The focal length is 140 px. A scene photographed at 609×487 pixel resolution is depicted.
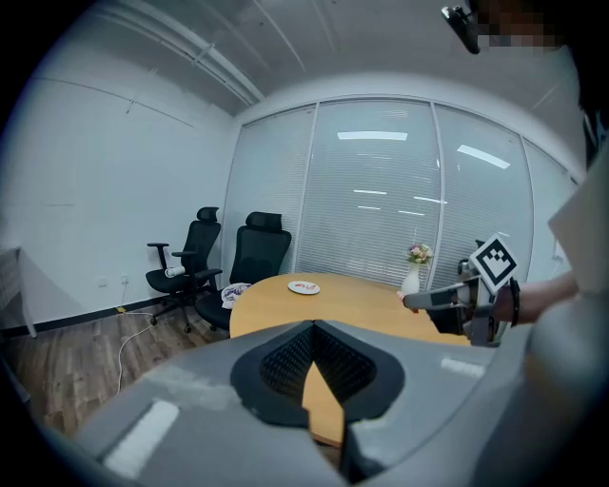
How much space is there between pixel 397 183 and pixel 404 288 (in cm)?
73.3

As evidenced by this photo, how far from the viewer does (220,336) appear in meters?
1.03

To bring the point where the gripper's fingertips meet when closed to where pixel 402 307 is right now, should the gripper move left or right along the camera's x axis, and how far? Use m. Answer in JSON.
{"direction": "right", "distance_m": 0.418}

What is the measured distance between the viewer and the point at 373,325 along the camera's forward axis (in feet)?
1.35

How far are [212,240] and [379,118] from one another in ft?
6.24

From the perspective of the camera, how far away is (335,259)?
3.665 feet

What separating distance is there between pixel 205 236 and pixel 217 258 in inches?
16.57

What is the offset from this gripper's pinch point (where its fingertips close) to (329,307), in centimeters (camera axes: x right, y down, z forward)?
(7.5, 18.6, 40.7)

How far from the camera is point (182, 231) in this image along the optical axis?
1.32m

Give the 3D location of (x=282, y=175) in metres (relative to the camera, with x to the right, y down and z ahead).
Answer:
(-0.242, -0.658, 1.266)

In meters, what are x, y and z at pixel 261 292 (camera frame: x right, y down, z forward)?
(-0.194, 0.198, 0.565)

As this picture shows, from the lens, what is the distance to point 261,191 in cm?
137.1

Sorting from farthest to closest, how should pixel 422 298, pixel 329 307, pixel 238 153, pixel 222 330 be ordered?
pixel 238 153, pixel 222 330, pixel 329 307, pixel 422 298

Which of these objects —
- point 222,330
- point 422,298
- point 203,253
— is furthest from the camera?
point 203,253

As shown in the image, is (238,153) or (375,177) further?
(238,153)

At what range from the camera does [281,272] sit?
129.4cm

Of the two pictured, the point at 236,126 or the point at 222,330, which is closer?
the point at 222,330

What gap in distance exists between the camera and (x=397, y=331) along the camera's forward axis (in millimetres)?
378

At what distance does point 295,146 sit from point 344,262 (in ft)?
3.81

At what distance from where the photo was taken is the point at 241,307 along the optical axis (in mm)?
425

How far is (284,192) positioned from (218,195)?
39.85 inches

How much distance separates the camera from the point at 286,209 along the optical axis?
126.0 centimetres

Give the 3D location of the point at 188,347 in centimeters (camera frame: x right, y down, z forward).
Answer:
(-93.6, 81.1, 78.9)

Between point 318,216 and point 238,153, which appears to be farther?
point 238,153

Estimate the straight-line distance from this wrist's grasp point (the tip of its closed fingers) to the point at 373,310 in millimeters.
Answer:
530

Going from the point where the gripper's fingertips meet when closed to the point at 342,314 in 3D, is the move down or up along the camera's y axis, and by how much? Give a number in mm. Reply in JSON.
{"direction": "down", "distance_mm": 195}

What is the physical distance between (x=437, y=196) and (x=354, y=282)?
0.86 metres
